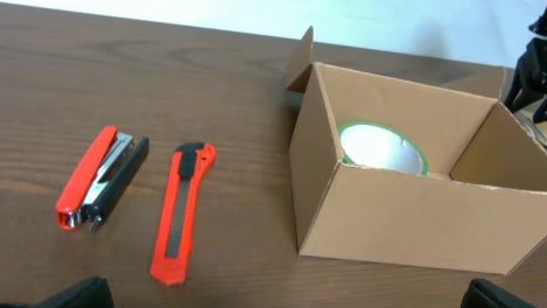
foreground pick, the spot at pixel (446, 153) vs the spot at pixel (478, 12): spot at pixel (446, 153)
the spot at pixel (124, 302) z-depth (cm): 23.5
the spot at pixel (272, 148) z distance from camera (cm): 39.0
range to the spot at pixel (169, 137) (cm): 36.9
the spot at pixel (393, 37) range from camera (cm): 66.2
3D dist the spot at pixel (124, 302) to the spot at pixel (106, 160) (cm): 11.6
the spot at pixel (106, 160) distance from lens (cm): 30.1
